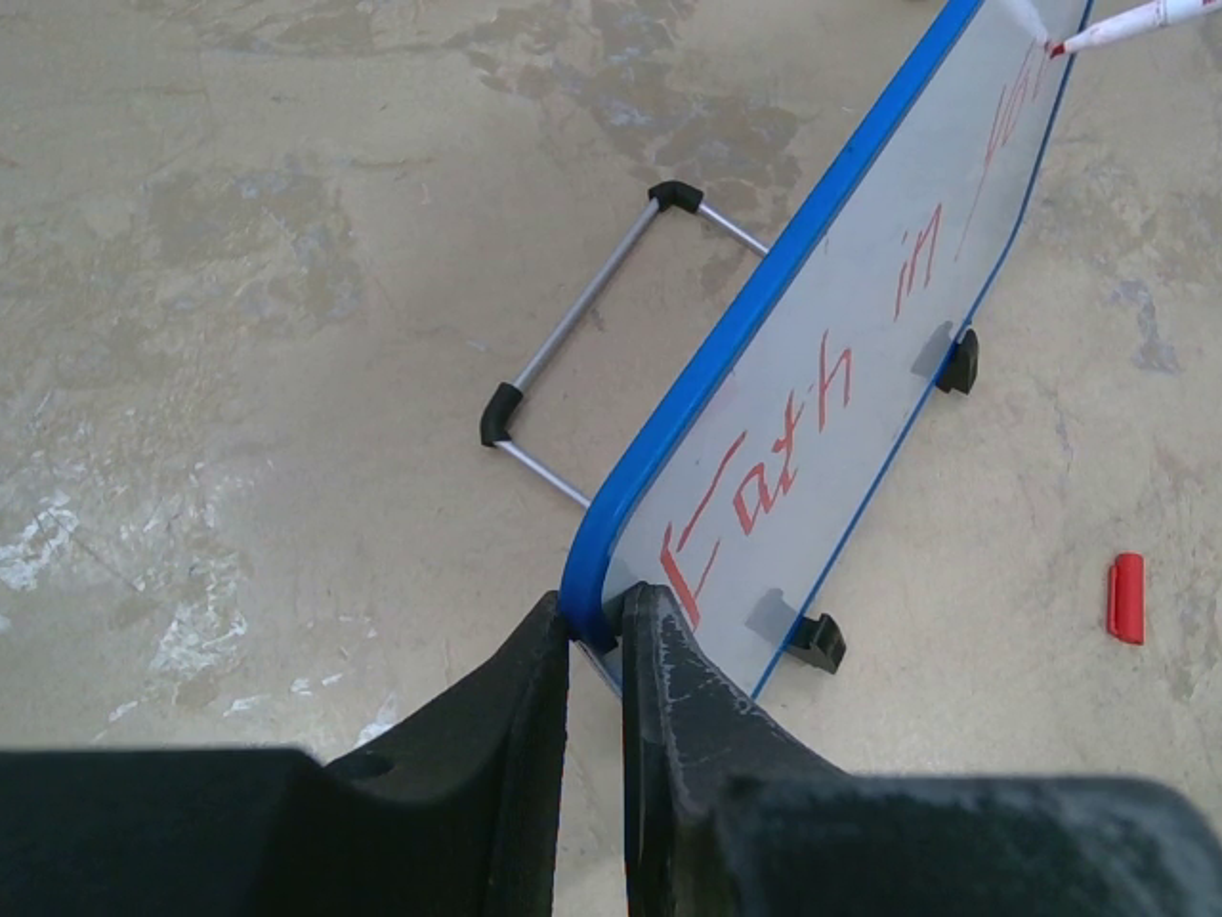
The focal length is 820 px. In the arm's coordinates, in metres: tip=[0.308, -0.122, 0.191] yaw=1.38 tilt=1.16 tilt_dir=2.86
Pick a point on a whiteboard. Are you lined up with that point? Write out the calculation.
Whiteboard: pixel (734, 495)
Going straight down, the gripper lands at: (531, 668)
Offset right in the picture: about 0.026 m
Offset up in the picture: about 0.023 m
Picture right, in the arm's axes = (cos(yaw), sin(yaw)) = (cos(1.38), sin(1.38)) = (0.190, 0.982)
Picture up, in the arm's axes = (-sin(yaw), cos(yaw)) = (-0.982, 0.190)
Move = offset right * picture right + offset up * picture up = 0.026 * (0.190, 0.982) + 0.023 * (-0.982, 0.190) = (-0.018, 0.030) m
Goal = tip + move = (0.308, -0.122) + (-0.018, 0.030) = (0.290, -0.092) m
Length of the move = sqrt((-0.018)^2 + 0.030^2) = 0.035 m
Lined up (within 0.02 m)? 0.035 >= 0.02, so no
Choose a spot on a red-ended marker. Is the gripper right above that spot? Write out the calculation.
Red-ended marker: pixel (1127, 619)
Going straight down, the gripper lands at: (531, 668)
Offset right in the picture: about 0.270 m
Offset up in the picture: about 0.028 m
Picture right, in the arm's axes = (cos(yaw), sin(yaw)) = (cos(1.38), sin(1.38)) = (0.190, 0.982)
Picture up, in the arm's axes = (-sin(yaw), cos(yaw)) = (-0.982, 0.190)
Move = offset right * picture right + offset up * picture up = 0.270 * (0.190, 0.982) + 0.028 * (-0.982, 0.190) = (0.024, 0.270) m
Goal = tip + move = (0.308, -0.122) + (0.024, 0.270) = (0.332, 0.148) m
Length of the move = sqrt(0.024^2 + 0.270^2) = 0.271 m
Lined up (within 0.02 m)? 0.271 >= 0.02, so no
